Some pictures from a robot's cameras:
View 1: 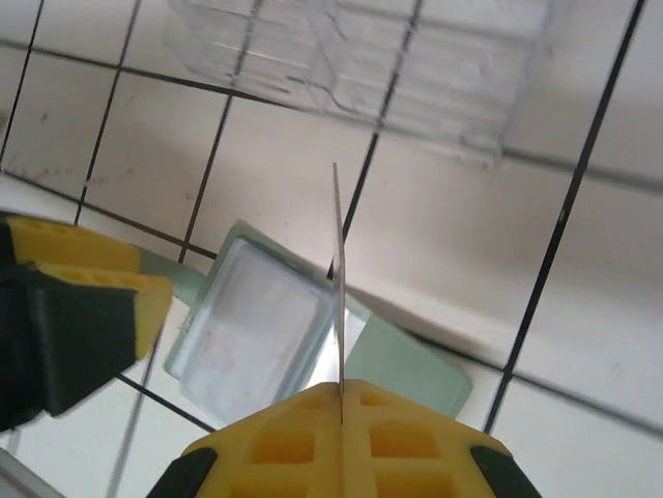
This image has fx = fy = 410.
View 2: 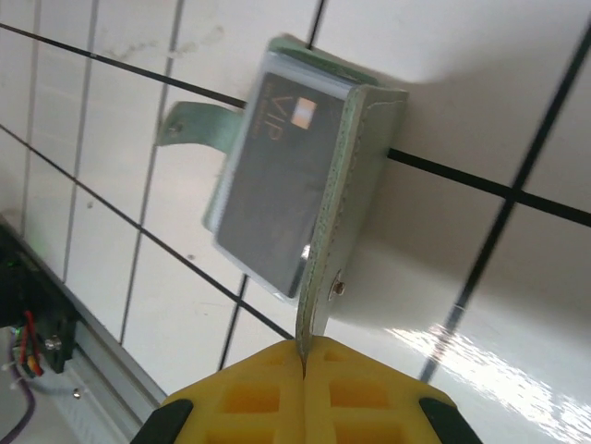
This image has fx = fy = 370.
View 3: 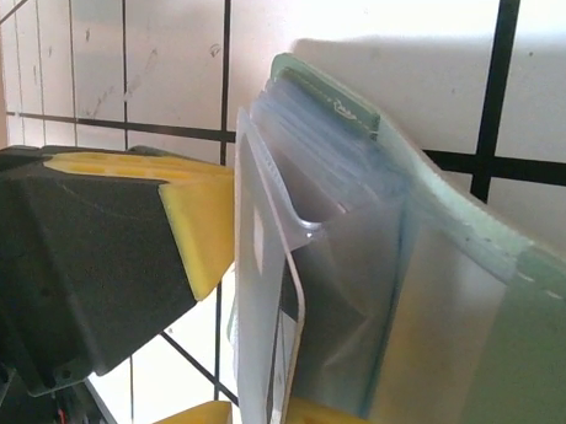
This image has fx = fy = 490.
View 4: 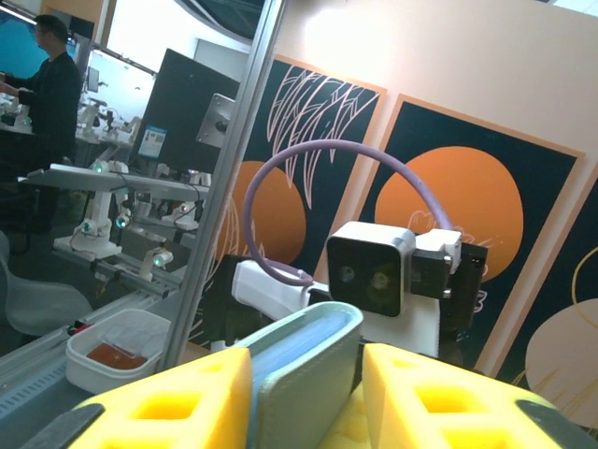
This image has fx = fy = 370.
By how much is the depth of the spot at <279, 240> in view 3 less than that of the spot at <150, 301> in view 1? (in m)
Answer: 0.094
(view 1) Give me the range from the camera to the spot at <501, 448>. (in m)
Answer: 0.062
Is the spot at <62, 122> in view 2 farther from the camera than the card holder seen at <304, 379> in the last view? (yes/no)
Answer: Yes.
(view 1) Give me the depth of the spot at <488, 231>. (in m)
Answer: 0.199
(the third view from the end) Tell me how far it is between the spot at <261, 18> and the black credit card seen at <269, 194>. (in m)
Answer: 0.090
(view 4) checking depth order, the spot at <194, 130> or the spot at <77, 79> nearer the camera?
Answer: spot at <194, 130>
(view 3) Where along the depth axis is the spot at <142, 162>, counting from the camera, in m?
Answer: 0.146
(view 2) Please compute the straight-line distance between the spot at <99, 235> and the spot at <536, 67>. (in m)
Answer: 0.293
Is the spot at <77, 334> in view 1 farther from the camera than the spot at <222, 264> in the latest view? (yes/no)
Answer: No.
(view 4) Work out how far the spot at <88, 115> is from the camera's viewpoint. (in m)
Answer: 3.583
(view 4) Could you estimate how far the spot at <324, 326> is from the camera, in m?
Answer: 0.138
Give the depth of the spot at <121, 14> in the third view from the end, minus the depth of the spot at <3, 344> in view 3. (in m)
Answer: 0.124
